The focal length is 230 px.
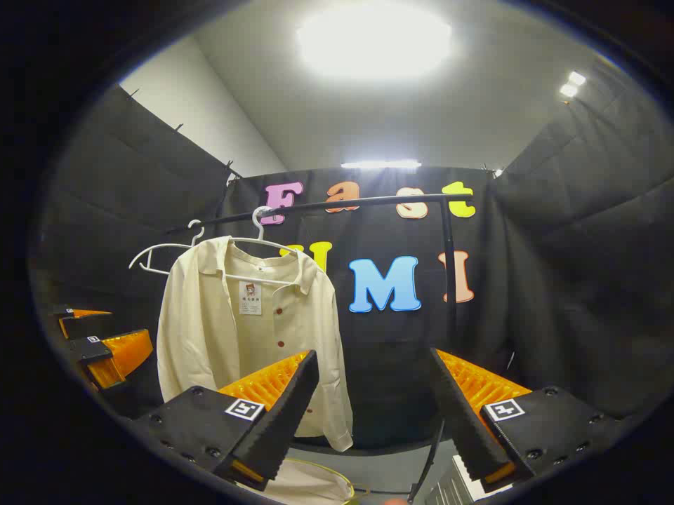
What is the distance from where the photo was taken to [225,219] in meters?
0.564

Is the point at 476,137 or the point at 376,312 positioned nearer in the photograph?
the point at 376,312

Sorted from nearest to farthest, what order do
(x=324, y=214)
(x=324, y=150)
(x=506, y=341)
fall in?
(x=506, y=341)
(x=324, y=214)
(x=324, y=150)

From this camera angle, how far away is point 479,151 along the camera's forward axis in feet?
7.644

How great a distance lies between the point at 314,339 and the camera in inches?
19.22

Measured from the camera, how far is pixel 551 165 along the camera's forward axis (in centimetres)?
50.6

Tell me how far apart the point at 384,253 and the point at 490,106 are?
238.2 cm

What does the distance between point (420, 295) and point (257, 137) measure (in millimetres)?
2934

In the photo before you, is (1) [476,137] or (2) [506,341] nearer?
(2) [506,341]

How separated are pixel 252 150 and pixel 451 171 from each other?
2427mm

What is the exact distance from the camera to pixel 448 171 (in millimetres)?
1187

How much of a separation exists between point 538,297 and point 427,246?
606 mm

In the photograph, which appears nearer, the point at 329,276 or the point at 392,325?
the point at 392,325

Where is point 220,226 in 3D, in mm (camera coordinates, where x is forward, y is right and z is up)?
(1302, -754, 186)

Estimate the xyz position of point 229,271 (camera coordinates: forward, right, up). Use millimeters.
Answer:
(453, -237, -45)

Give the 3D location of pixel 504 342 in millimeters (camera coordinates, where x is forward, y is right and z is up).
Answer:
(717, 725, -463)

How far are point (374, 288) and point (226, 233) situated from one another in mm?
966

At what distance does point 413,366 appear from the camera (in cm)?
83.9

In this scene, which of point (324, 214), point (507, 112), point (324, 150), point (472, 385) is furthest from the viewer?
point (324, 150)

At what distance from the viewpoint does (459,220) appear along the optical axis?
1.043 meters

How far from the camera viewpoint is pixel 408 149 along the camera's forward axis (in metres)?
2.660

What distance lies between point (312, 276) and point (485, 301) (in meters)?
0.814

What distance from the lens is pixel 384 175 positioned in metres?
1.285
